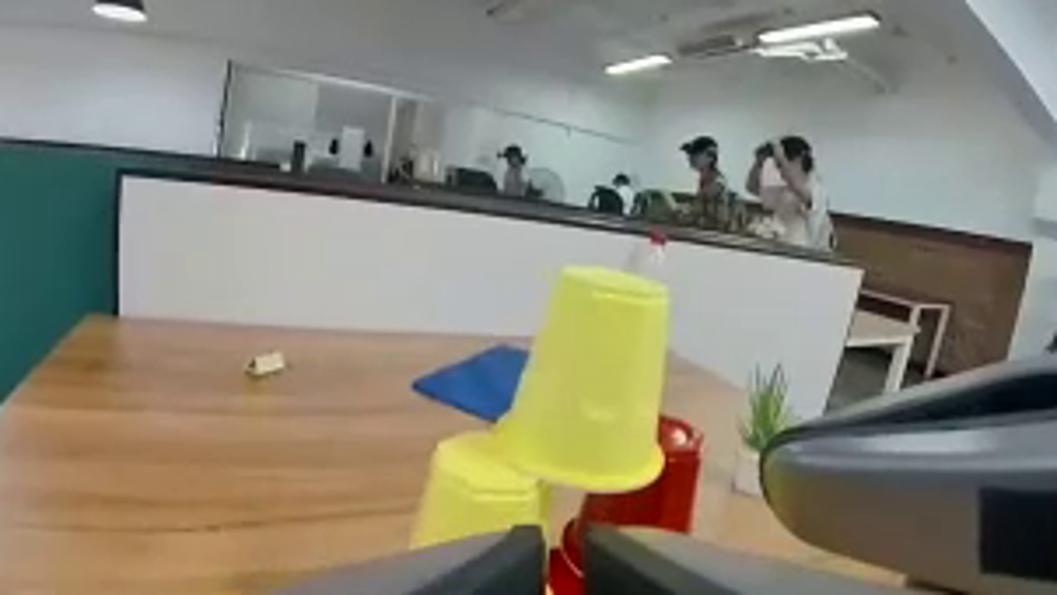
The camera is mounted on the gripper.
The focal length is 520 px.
The length of the yellow plastic cup seen at 586,414 is what? (Unit: millimeters) No need to be exact. -> 82
Using depth, how far is the blue cloth seen at 484,383 from the yellow plastic cup seen at 586,414? (Unit: millimeters) No need to be exact. -> 493
Let me know the depth of the blue cloth. (Unit: millimeters) No need to be exact. -> 667
Looking at this photo, what's the depth of the yellow plastic cup seen at 586,414? (Unit: millimeters) No need to be exact. -> 191
Determine the physical width of the yellow plastic cup seen at 586,414. (Unit: millimeters) No need to be exact. -> 53
